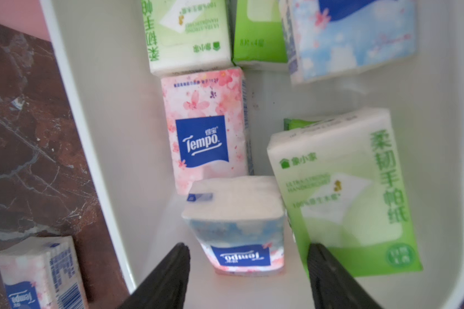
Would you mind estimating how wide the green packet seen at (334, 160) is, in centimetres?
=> About 5 centimetres
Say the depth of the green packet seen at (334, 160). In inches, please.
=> About 3 inches
